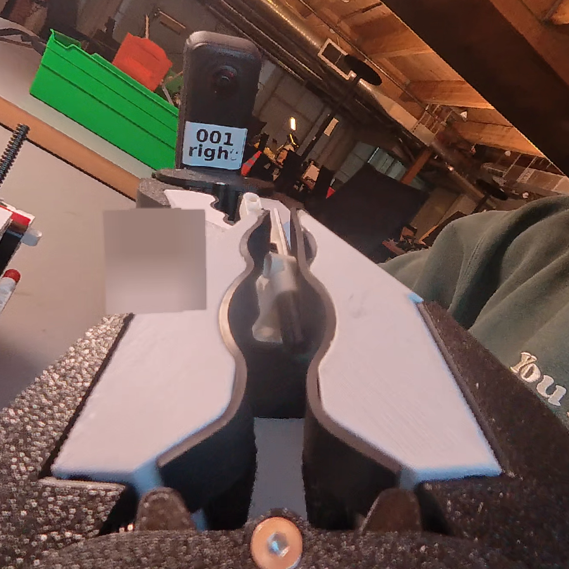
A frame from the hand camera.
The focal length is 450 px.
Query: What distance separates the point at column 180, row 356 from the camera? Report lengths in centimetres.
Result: 8.4 cm
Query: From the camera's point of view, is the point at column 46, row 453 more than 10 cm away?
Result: No
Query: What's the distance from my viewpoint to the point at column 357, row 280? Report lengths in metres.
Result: 0.103 m
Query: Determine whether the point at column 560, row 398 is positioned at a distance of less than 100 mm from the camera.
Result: No
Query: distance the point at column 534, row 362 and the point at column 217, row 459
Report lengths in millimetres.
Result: 289 mm
